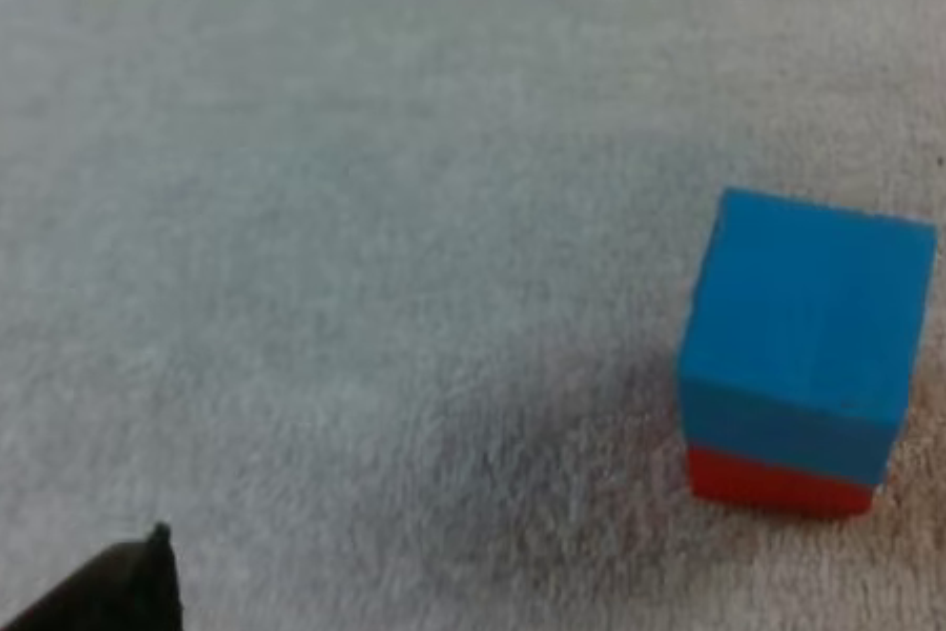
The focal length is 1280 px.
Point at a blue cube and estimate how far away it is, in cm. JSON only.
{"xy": [808, 314], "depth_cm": 23.0}
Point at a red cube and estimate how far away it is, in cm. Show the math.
Location: (778, 482)
Endpoints: (688, 469), (867, 509)
Span in pixels = sqrt((867 - 688)^2 + (509 - 469)^2) = 183 px
Actual span: about 4.0 cm
Distance from the camera = focal length * actual span / span in pixels = 1280 * 4.0 / 183 = 28.0 cm
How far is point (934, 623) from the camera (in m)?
0.28
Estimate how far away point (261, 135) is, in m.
0.36
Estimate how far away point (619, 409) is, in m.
0.31
